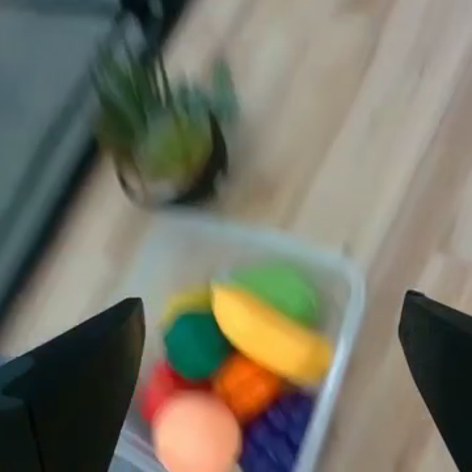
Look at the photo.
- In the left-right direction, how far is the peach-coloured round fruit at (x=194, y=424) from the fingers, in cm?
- Left: 3.1 cm.
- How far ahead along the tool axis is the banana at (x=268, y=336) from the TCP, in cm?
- 12.7 cm.
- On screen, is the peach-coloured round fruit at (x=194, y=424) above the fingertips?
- No.
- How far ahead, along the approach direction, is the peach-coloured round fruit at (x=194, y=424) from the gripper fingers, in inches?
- 4.1 in.
